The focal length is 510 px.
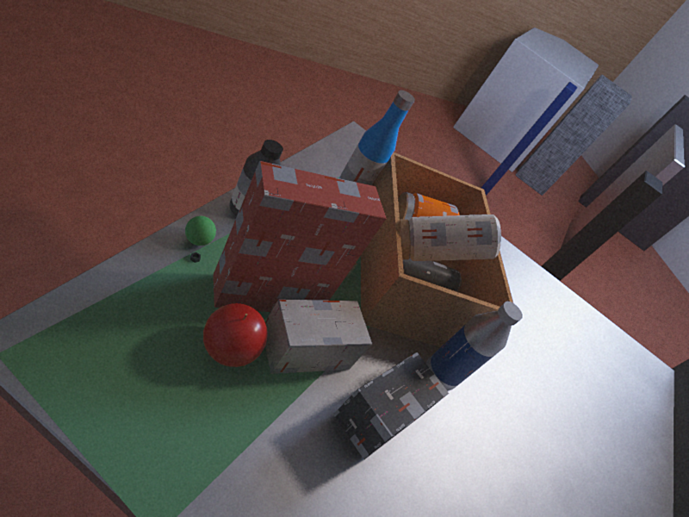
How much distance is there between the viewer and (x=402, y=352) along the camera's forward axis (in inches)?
30.55

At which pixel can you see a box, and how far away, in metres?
(315, 335), 0.635 metres

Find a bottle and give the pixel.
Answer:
(474,345)

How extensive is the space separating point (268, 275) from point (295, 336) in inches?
3.46

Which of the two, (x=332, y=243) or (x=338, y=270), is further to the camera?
(x=338, y=270)

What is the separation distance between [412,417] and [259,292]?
251mm

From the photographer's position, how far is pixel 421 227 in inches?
29.79

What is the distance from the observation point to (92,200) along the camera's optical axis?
1.78 m

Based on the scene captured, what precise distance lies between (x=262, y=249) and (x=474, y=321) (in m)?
0.31

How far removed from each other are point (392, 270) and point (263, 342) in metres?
0.22

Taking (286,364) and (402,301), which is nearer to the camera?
(286,364)

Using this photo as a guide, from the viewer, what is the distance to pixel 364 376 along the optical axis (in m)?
0.72

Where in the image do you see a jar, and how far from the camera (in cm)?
(450, 238), 75.0 cm

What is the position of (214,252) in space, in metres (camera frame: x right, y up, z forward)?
(-0.189, 0.008, 0.743)

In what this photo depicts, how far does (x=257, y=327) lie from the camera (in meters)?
0.61

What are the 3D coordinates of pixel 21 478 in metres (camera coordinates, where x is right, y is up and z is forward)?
(-0.753, -0.514, 1.189)

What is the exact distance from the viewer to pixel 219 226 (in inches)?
30.73

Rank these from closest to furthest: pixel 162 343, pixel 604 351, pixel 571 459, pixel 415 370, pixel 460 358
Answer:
pixel 162 343
pixel 415 370
pixel 460 358
pixel 571 459
pixel 604 351

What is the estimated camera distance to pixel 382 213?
61.1 centimetres

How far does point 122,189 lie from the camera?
1874mm
